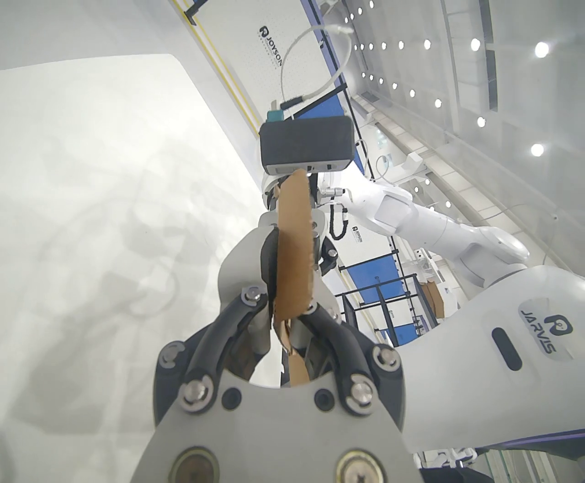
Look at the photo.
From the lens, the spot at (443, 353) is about 39.9 cm away.
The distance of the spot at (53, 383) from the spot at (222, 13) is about 318.4 cm.
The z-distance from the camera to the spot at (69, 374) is 16.4 cm.
